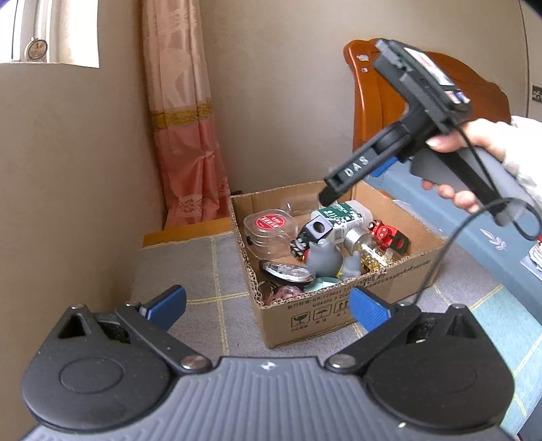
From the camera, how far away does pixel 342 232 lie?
0.349m

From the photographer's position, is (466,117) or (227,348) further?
(227,348)

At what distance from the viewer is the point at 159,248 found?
0.404m

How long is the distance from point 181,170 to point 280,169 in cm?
53.6

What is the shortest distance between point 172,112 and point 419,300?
2.566 feet

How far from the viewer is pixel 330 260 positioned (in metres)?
0.278

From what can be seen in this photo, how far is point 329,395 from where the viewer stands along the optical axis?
0.047m

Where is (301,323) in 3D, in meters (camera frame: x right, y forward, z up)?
(0.032, 0.234, -0.094)

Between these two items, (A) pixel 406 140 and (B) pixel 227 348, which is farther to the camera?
(B) pixel 227 348

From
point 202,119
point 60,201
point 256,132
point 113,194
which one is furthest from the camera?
point 256,132

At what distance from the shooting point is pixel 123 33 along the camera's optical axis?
0.427 meters

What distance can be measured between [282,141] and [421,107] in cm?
103.1

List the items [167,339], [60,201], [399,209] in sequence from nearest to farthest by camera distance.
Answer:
[167,339]
[60,201]
[399,209]

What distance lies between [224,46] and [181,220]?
0.739 m

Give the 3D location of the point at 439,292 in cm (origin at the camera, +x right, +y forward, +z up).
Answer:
(24.1, 28.7, -9.2)

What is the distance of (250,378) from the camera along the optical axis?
5.3cm

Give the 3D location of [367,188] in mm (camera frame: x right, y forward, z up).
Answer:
(175, 417, 68)

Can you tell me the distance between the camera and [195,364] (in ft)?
0.195

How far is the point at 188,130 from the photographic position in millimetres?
732

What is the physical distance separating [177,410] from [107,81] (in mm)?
582

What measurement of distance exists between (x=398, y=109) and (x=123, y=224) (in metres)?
1.209

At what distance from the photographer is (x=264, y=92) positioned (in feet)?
3.253

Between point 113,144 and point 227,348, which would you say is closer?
point 227,348
